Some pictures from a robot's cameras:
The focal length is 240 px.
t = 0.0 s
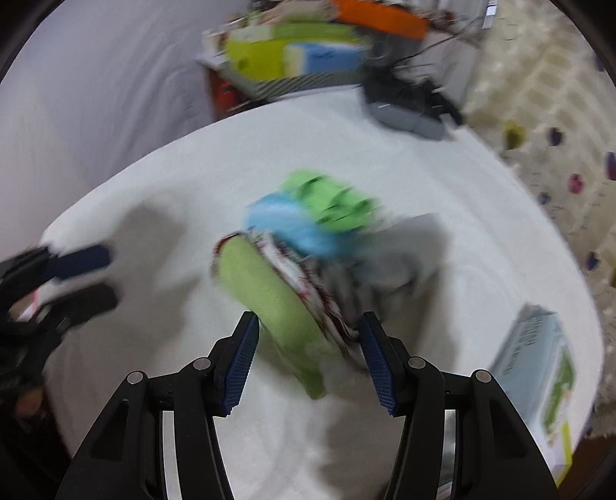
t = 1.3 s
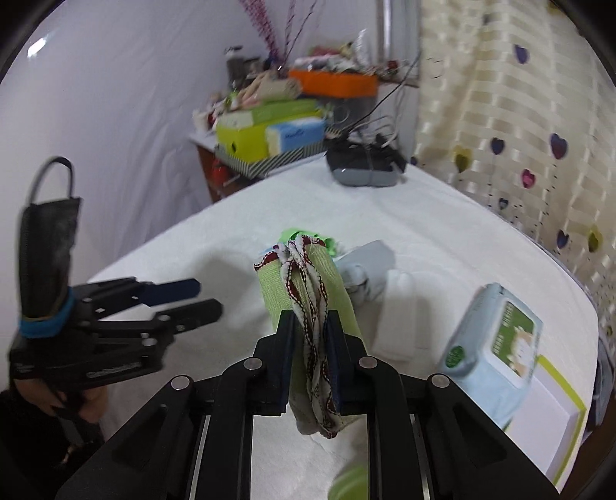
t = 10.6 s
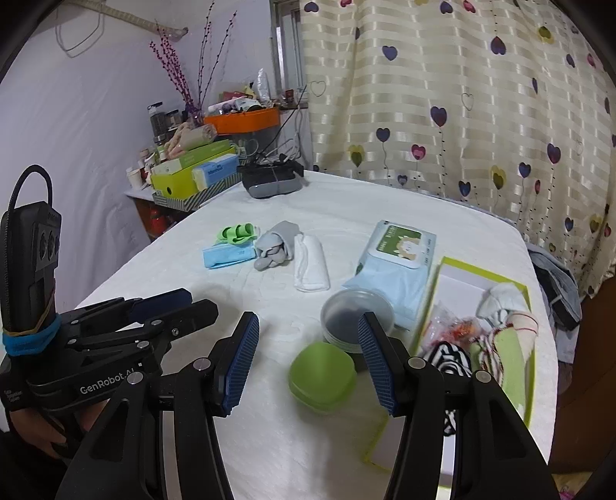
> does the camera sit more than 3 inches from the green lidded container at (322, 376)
Yes.
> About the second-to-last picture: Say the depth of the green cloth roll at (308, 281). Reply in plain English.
In camera coordinates, the green cloth roll at (308, 281) has a depth of 4.7 inches.
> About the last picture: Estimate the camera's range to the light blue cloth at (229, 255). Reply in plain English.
The light blue cloth at (229, 255) lies at roughly 14.3 inches from the camera.
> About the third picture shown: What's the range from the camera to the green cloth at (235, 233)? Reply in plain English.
The z-distance from the camera to the green cloth at (235, 233) is 14.1 inches.
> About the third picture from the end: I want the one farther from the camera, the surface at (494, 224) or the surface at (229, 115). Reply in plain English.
Between the surface at (494, 224) and the surface at (229, 115), the greater distance from the camera belongs to the surface at (229, 115).
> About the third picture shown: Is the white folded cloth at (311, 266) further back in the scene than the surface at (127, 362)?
Yes.
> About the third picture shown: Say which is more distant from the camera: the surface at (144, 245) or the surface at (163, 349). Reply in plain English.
Between the surface at (144, 245) and the surface at (163, 349), the more distant from the lens is the surface at (144, 245).
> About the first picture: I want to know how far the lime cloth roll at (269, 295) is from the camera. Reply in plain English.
The lime cloth roll at (269, 295) has a depth from the camera of 4.5 inches.
